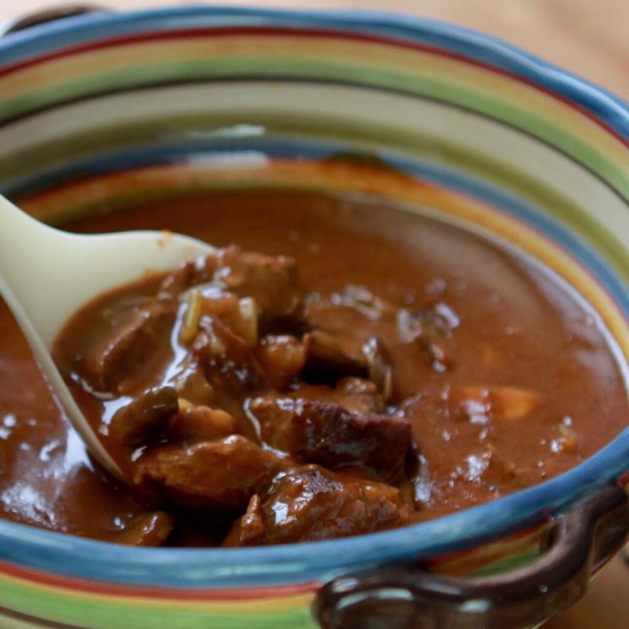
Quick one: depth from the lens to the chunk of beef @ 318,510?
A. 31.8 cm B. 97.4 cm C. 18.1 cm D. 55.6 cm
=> A.
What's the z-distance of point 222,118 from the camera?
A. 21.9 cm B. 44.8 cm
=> B.
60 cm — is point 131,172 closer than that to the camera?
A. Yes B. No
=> A.
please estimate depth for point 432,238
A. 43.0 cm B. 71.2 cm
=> A.
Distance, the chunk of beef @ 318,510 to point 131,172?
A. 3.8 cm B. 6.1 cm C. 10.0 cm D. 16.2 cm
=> D.
